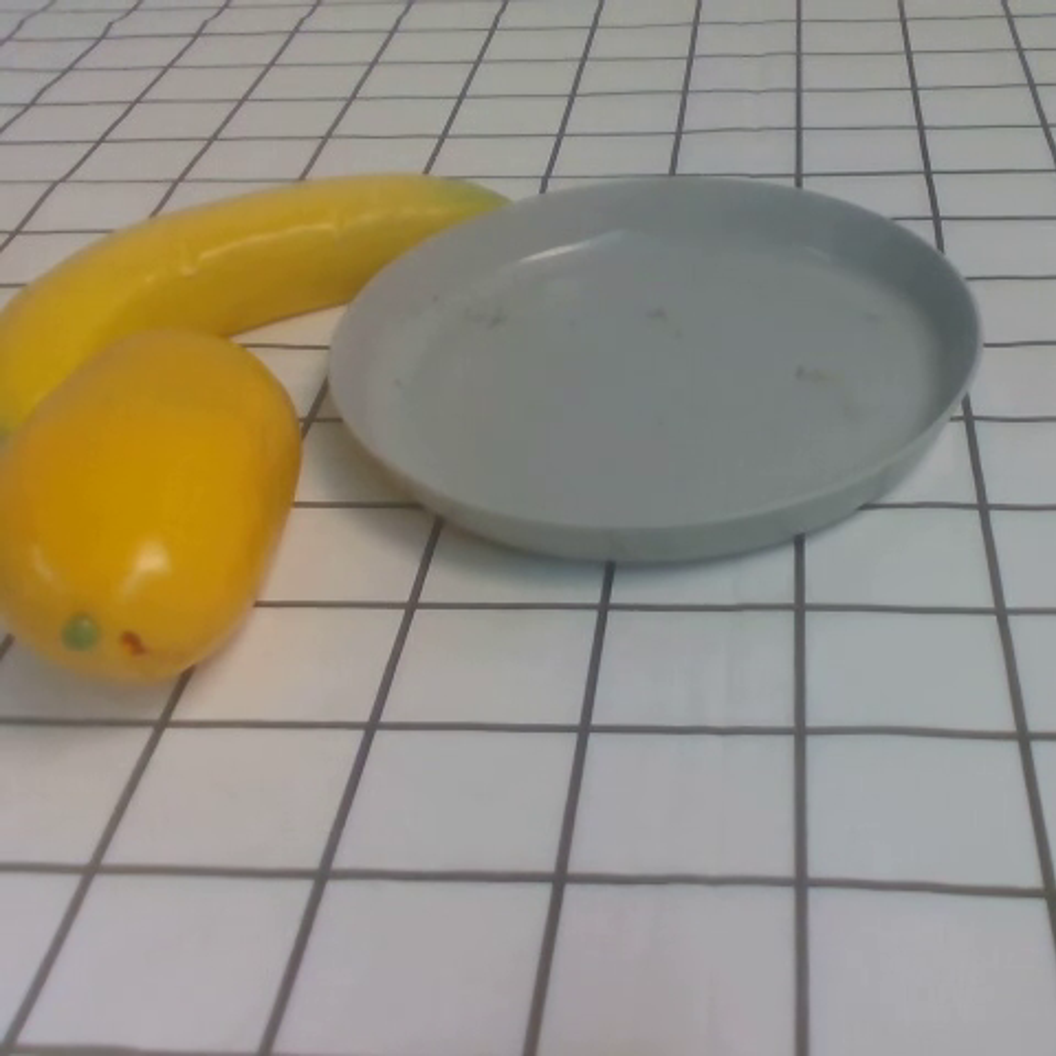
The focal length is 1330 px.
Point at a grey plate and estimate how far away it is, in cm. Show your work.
Location: (663, 355)
Edge pixels: (331, 371), (975, 371)
Span in the image = 975 - 331 = 644 px
Actual span ≈ 18.8 cm
Depth = focal length · actual span / span in the image = 1330 · 18.8 / 644 = 38.8 cm
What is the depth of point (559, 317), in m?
0.433
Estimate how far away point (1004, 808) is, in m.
0.283
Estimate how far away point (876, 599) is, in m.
0.334
